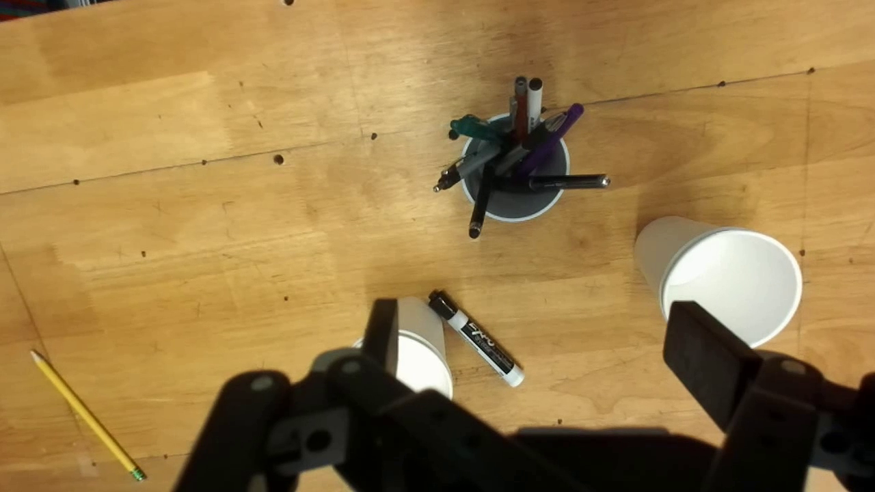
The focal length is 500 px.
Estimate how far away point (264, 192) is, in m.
0.464
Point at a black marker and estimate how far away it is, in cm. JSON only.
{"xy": [482, 345], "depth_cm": 47.3}
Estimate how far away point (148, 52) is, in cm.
43.7
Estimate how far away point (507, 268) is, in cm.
46.8
